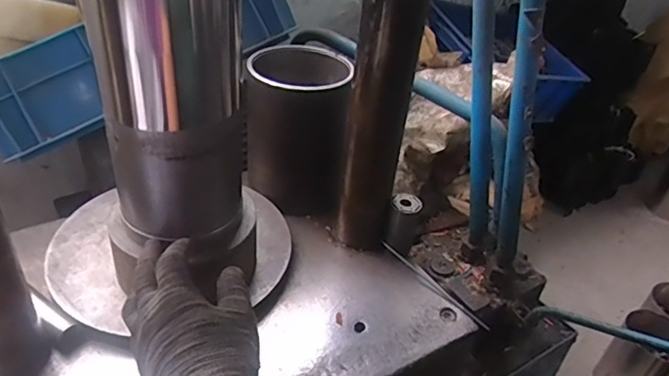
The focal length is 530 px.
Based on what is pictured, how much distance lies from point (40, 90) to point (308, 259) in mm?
395

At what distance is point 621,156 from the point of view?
5.047 ft

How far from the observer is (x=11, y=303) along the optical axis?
44.3 centimetres

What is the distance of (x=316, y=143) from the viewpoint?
64.5cm

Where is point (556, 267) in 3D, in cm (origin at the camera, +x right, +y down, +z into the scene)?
(56.6, 20.3, 134.3)

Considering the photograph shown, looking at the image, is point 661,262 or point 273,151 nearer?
point 273,151

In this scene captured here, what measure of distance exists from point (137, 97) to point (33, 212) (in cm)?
73.2

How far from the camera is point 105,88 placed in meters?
0.419

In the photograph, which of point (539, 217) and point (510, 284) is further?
point (539, 217)

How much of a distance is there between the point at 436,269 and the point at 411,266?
13.6cm

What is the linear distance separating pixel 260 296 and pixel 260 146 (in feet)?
0.680

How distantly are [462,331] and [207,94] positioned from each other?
0.360m

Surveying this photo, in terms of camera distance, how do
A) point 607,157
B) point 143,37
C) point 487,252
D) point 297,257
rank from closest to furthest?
1. point 143,37
2. point 297,257
3. point 487,252
4. point 607,157

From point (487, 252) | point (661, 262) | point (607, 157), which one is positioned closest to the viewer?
point (487, 252)

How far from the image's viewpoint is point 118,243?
50.5 centimetres

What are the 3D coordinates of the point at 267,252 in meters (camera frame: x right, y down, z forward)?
(-0.077, 0.074, 0.606)

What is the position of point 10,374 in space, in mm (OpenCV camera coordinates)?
(-285, 164, 462)

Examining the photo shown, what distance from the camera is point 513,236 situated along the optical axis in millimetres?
694

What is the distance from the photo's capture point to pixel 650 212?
1556 millimetres

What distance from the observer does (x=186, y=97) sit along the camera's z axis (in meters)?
0.440

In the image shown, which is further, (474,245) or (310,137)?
(474,245)

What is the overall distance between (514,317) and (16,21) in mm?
788

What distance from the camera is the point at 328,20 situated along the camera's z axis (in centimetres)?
116.2
